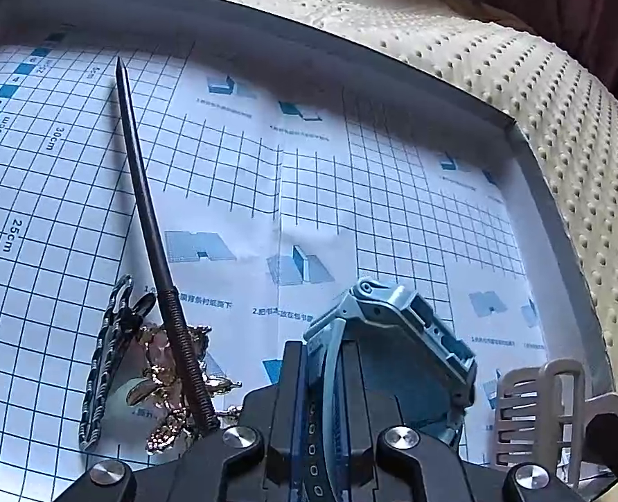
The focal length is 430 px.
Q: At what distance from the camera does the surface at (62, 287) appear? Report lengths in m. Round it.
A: The depth is 0.13 m.
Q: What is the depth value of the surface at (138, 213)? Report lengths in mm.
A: Maybe 141 mm.
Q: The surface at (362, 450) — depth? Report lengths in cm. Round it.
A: About 7 cm from the camera.
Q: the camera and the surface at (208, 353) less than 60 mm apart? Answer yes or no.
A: no
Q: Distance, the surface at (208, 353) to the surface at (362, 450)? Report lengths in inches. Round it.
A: That's roughly 3 in.
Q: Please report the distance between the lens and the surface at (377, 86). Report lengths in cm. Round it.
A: The depth is 24 cm.
